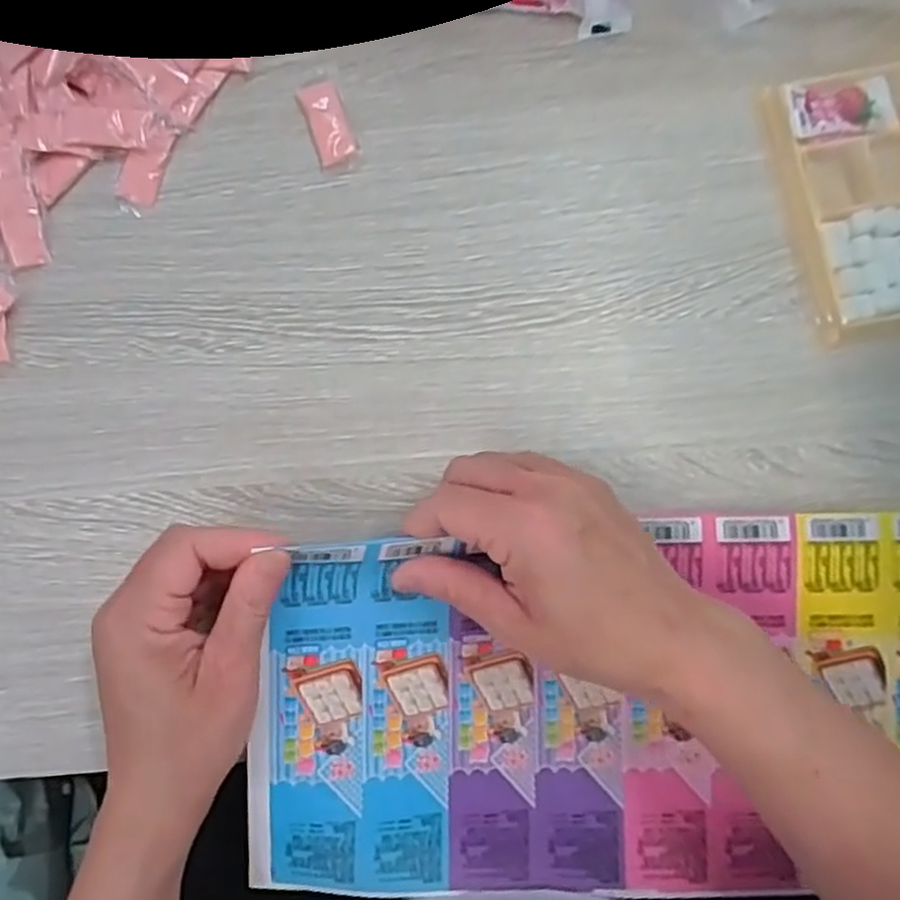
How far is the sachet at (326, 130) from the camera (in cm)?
38.4
